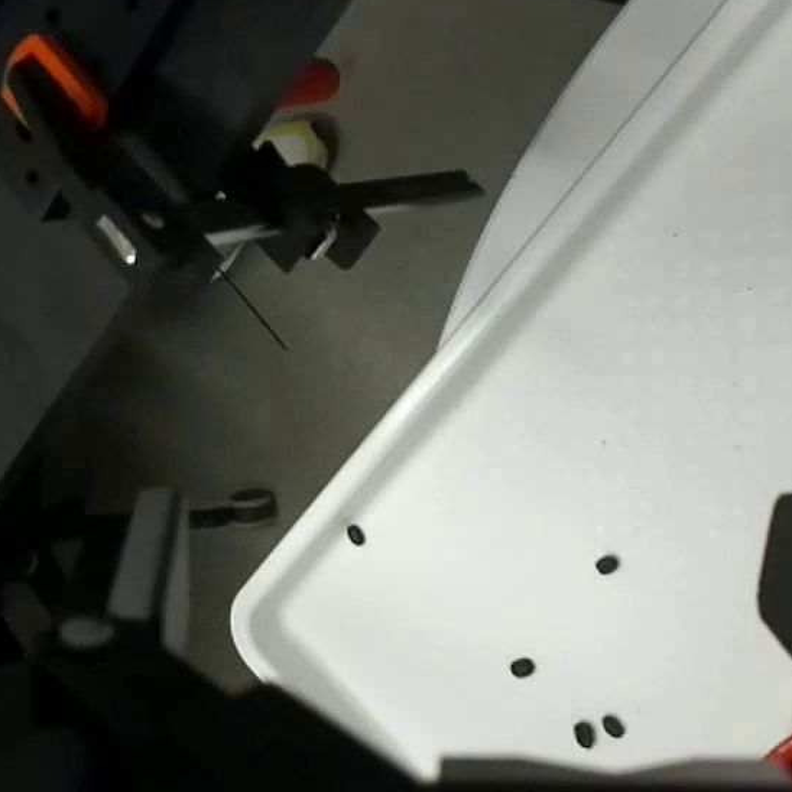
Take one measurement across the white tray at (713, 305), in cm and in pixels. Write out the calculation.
True size ≈ 31.5 cm
Opposite edges: (713, 20), (713, 756)
Size in the image = 756 - 20 = 736 px
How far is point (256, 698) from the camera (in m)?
0.100
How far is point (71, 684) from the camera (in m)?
0.110
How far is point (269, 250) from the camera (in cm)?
39.7
